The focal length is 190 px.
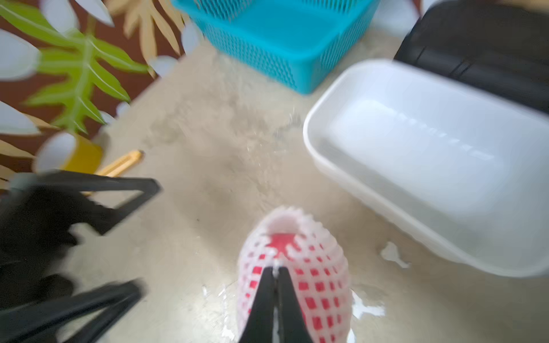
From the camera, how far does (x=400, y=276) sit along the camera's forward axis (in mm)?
217

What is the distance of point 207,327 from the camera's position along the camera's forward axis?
0.236 m

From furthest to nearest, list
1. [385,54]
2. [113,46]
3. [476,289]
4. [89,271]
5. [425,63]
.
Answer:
[113,46], [385,54], [89,271], [425,63], [476,289]

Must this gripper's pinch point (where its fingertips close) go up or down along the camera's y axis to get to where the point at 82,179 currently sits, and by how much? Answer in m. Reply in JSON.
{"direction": "up", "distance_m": 0.044}

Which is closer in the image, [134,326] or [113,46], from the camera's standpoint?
[134,326]

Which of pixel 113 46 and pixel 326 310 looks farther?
pixel 113 46

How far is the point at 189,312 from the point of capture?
0.247 meters

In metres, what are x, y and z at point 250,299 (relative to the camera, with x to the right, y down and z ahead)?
(-0.012, 0.063, 0.102)

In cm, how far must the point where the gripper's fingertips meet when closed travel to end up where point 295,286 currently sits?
1.5

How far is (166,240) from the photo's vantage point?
0.958 ft

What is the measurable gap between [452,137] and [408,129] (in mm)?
50

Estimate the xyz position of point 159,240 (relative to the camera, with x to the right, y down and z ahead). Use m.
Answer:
(-0.174, 0.099, 0.295)

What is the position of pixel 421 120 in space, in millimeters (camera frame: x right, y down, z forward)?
(206, -65, 268)

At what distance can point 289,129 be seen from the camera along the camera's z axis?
32.5cm

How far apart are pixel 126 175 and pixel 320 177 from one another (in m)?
0.350

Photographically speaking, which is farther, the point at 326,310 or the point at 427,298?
the point at 427,298

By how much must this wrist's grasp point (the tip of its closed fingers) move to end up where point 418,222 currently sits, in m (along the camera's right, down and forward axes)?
(0.132, -0.006, 0.081)

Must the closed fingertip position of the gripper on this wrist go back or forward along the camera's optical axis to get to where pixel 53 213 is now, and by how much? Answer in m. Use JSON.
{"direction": "forward", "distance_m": 0.060}

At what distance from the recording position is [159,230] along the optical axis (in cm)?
30.1

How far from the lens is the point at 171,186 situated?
0.329 metres

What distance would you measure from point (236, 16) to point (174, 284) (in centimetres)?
53.8

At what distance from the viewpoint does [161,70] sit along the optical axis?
20.18 inches

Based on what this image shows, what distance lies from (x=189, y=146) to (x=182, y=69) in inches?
8.39

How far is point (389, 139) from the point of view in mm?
279

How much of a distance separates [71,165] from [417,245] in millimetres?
547

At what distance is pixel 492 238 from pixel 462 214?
1.24 inches

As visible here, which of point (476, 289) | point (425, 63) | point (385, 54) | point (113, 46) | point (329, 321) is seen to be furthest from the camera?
point (113, 46)
